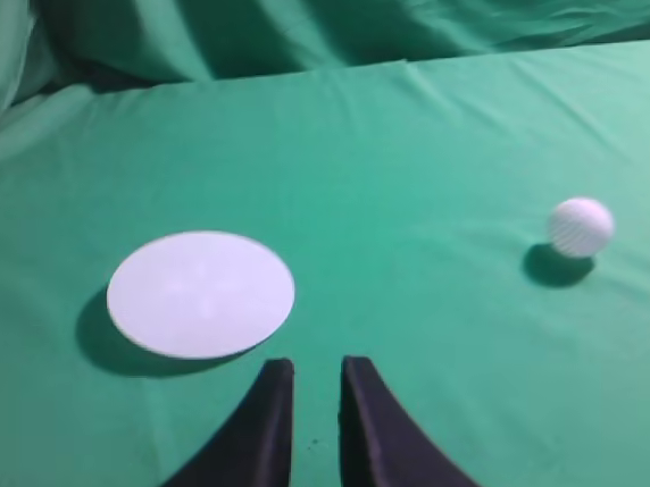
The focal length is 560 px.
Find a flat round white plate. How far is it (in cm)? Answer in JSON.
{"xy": [199, 293], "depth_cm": 36.0}
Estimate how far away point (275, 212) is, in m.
0.444
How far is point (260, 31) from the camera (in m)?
0.675
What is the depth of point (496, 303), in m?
0.350
